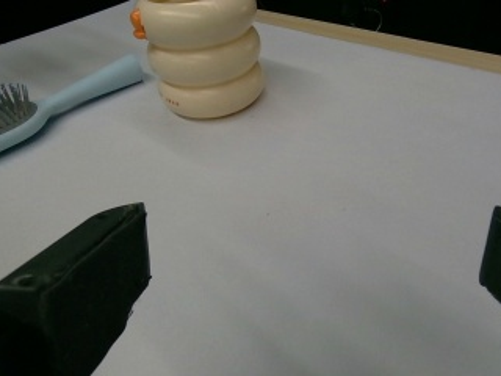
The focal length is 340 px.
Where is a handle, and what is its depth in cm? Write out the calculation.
Pixel: (118, 74)
Endpoints: (49, 110), (139, 65)
Apparent size = sqrt((139 - 49)^2 + (110 - 65)^2) = 101 px
True size: about 10.1 cm
Distance from the camera = focal length * true size / apparent size = 340 * 10.1 / 101 = 34.0 cm
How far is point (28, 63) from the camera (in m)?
0.456
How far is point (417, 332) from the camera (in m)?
0.166
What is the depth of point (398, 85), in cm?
33.9
